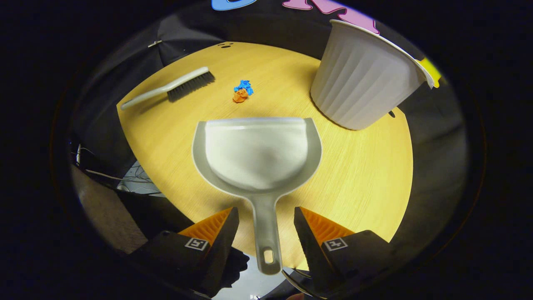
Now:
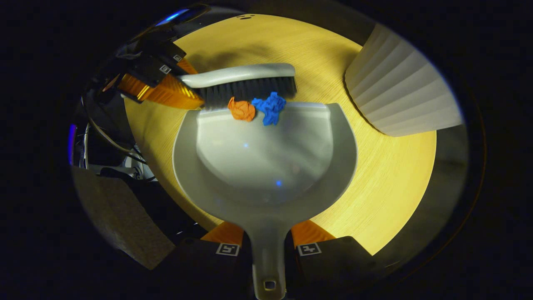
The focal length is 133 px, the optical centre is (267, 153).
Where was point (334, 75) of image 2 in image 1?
[303, 93]
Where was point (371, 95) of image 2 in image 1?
[332, 97]
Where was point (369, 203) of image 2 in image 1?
[358, 187]
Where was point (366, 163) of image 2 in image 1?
[342, 154]
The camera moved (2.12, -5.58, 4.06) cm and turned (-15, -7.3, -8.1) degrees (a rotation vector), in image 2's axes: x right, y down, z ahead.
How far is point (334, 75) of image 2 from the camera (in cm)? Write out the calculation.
In image 1: (303, 93)
Lens distortion: too large to triangulate
Depth by eye ≈ 20.0 cm
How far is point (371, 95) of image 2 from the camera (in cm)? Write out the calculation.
In image 1: (332, 97)
Lens distortion: too large to triangulate
Depth by eye ≈ 13.5 cm
